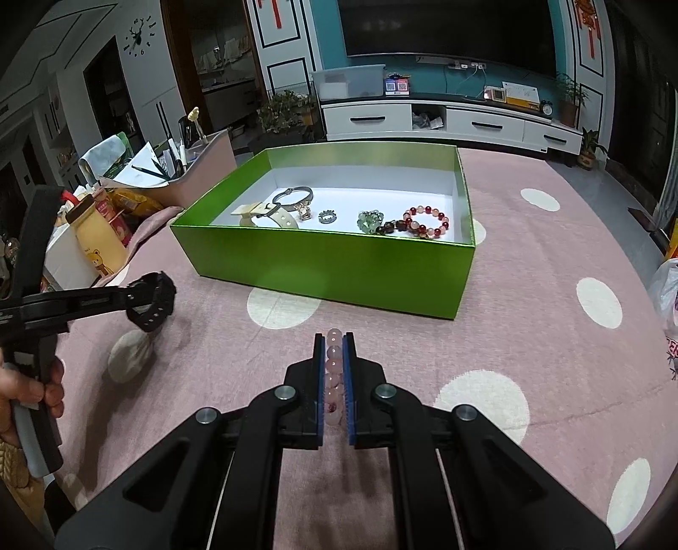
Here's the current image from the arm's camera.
The camera's distance to the surface at (551, 250) comes out to 22 cm.
The distance between the lens and the surface at (184, 342) is 21 cm.
The surface at (492, 129) is at a depth of 134 cm.
In this image, the depth of the surface at (470, 160) is roughly 40 cm.
From the viewpoint of this photo, the surface at (342, 128) is 160 cm away.
The direct distance between the surface at (470, 160) and the surface at (551, 250) works out to 25 cm.
